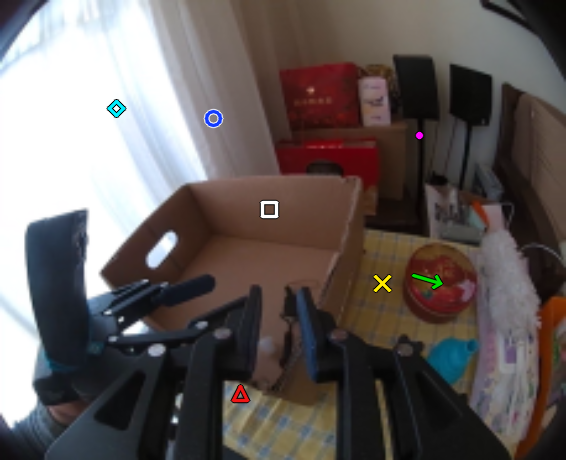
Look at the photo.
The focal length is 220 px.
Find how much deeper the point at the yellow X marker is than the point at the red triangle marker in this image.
2.8 in.
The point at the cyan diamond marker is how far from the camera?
10.3 in.
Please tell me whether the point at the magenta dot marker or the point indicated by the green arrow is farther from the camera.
The point at the magenta dot marker.
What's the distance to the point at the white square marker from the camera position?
14.2 in.
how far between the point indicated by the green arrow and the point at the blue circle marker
19.6 in.
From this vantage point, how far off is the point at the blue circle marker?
15.9 in.
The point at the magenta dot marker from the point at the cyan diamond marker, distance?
36.0 in.
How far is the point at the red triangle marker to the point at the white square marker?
11.1 in.
